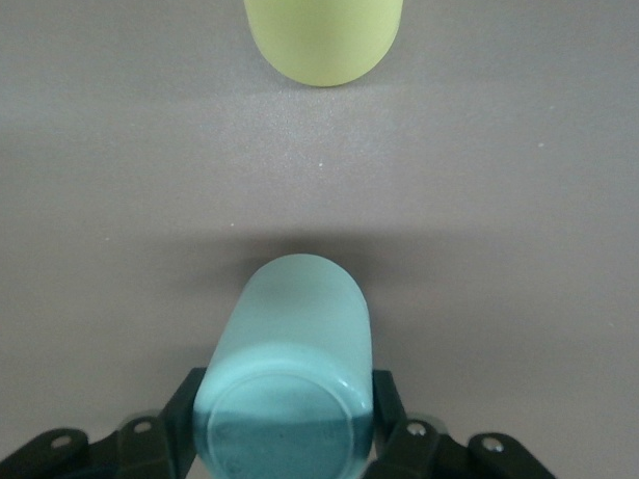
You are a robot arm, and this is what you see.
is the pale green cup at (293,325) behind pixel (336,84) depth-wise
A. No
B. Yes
A
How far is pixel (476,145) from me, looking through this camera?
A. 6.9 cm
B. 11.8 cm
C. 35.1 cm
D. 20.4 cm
D
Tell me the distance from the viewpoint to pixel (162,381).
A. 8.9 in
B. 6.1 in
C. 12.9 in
A
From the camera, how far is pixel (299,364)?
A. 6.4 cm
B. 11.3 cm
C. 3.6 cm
B
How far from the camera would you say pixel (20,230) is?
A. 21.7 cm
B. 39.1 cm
A
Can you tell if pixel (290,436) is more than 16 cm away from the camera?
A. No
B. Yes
A
